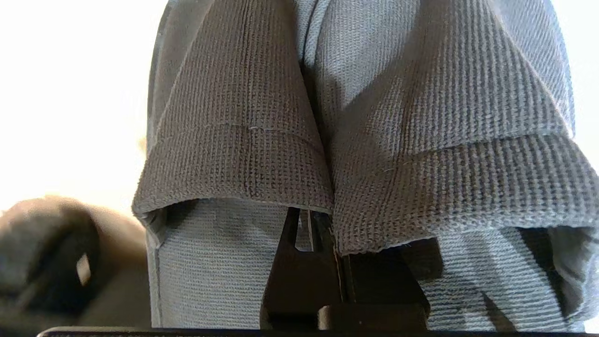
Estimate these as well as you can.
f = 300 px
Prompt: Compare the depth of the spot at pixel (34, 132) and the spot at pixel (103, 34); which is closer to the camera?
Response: The spot at pixel (103, 34) sits closer.

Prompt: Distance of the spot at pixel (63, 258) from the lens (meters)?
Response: Approximately 0.389 meters.

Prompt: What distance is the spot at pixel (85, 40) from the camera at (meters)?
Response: Estimated at 0.288 meters.

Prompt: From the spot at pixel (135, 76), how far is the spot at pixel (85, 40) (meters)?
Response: roughly 0.052 meters

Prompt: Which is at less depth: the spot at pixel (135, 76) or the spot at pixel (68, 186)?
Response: Looks like the spot at pixel (135, 76).

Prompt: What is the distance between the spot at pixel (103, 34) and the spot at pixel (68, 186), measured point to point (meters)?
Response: ~0.219 meters

